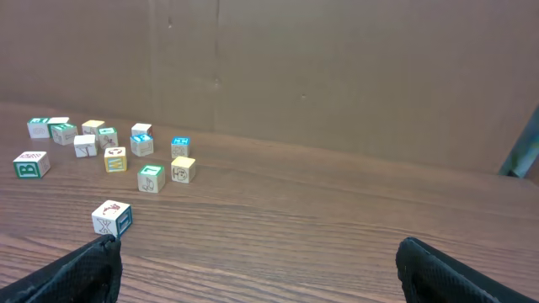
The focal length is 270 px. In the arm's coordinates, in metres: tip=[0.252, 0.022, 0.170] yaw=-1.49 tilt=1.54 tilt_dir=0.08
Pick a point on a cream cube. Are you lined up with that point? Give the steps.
Cream cube: pixel (150, 176)
Spot straight below the gripper: below the image
Gap right in the image ≈ -0.157 m
Gap up in the image ≈ 0.271 m
Image right, in the arm's axes = (cos(yaw), sin(yaw)) = (cos(-1.49), sin(-1.49)) = (0.081, -0.997)
Image up, in the arm's axes = (-sin(yaw), cos(yaw)) = (0.997, 0.081)
Move = gap right × image right + gap up × image up = -0.157 × (0.081, -0.997) + 0.271 × (0.997, 0.081) = (0.257, 0.178) m
Goal = tip + move = (0.252, 0.022) + (0.257, 0.178) = (0.509, 0.200) m
Length of the move = √(0.257² + 0.178²) = 0.313 m
Lined up (within 0.02 m)? 0.313 ≥ 0.02, so no
